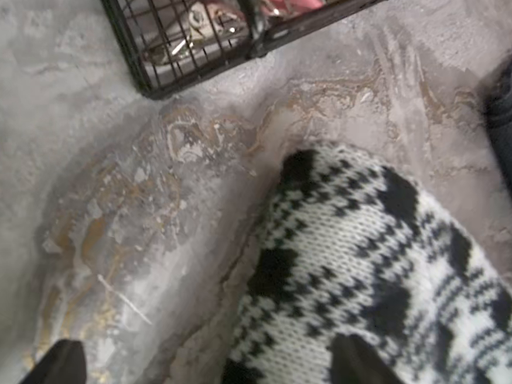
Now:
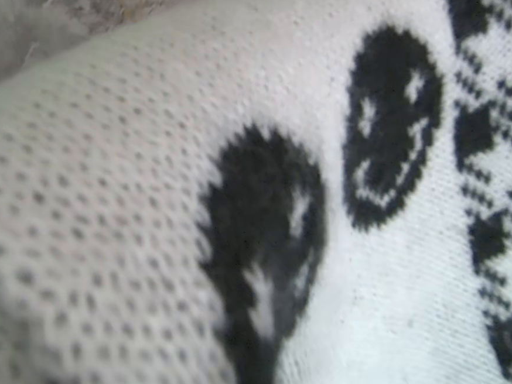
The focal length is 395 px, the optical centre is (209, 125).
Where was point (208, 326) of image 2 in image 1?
moved
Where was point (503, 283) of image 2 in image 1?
out of view
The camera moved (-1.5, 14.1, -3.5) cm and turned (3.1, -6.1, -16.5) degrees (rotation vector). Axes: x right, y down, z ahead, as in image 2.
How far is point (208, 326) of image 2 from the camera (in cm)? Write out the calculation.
In image 1: it moved, so can't triangulate
Estimated depth ~ 6.4 cm
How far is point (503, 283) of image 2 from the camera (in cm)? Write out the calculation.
In image 1: out of view, so can't triangulate
Estimated depth ~ 16.4 cm
